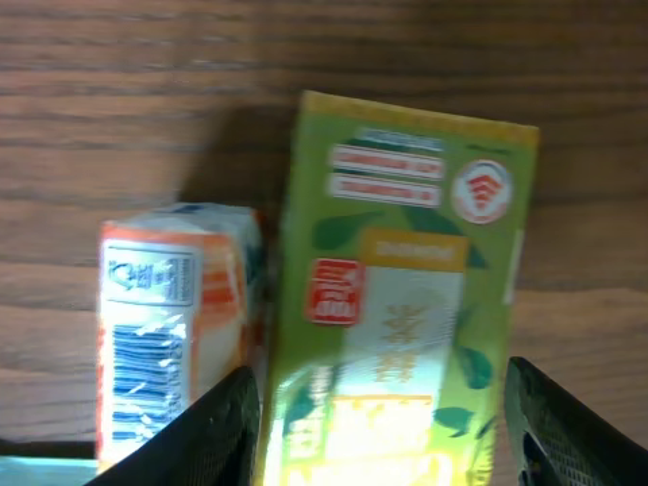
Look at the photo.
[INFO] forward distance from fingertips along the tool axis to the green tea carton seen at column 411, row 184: 0.8in.
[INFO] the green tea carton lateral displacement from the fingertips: Right 0.3in.
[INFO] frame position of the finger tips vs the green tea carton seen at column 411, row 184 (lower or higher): Lower.
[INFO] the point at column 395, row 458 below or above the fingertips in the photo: Below.
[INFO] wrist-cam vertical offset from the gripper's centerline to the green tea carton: Up 1.7in.
